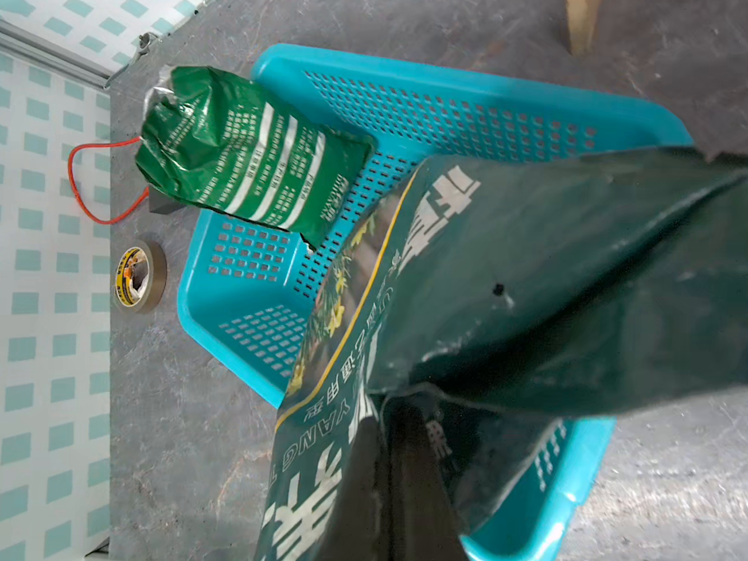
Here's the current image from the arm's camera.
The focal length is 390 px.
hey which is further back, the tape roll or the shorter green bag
the tape roll

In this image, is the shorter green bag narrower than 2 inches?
no

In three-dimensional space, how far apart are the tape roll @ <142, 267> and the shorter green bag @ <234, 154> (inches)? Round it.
about 14 inches

